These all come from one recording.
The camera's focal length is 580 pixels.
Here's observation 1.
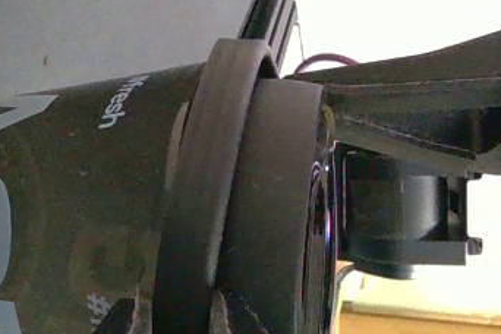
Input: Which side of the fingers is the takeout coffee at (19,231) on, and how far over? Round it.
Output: 3 cm left.
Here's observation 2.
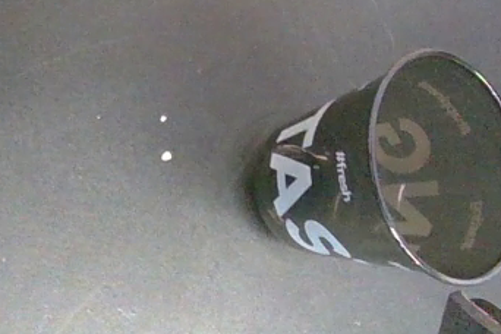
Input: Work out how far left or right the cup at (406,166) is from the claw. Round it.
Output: 11 cm right.
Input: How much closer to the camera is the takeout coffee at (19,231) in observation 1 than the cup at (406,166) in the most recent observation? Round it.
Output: 16 cm.
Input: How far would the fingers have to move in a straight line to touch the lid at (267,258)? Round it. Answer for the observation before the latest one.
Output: 2 cm.
